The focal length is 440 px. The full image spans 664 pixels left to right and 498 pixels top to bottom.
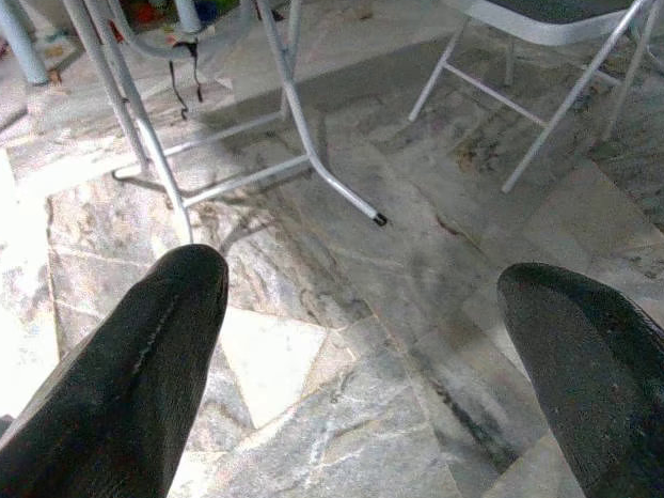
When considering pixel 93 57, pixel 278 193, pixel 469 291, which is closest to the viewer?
pixel 93 57

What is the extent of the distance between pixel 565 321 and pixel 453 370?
78.6 centimetres

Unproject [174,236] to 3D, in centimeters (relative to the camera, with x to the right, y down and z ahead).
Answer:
(-38.5, -3.0, 106.0)

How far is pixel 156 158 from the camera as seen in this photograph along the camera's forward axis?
86.6 centimetres

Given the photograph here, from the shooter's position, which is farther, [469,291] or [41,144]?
[41,144]

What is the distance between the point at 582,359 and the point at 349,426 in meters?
0.74

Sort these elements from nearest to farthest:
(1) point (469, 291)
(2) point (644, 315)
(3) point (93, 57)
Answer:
1. (2) point (644, 315)
2. (3) point (93, 57)
3. (1) point (469, 291)

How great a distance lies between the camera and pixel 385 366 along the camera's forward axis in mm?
819

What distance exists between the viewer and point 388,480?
2.291ft

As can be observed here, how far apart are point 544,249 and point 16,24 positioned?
1.80 meters

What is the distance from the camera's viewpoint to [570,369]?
7.5 centimetres

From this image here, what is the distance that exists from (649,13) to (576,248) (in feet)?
1.71

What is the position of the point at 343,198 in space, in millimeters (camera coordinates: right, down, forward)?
(29, -129, 1105)

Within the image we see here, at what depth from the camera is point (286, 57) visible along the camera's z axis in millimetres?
924

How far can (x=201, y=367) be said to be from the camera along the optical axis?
8.6 centimetres

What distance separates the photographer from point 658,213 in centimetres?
102.7

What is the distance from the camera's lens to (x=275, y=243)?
102.4cm

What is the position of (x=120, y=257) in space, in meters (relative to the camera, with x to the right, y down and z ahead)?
(-0.503, 0.019, 1.028)

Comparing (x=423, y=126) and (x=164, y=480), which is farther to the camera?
(x=423, y=126)

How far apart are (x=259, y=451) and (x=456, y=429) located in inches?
13.45

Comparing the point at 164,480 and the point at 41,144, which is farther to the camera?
the point at 41,144

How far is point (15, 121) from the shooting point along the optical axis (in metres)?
1.44

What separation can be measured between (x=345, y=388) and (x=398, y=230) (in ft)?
1.31
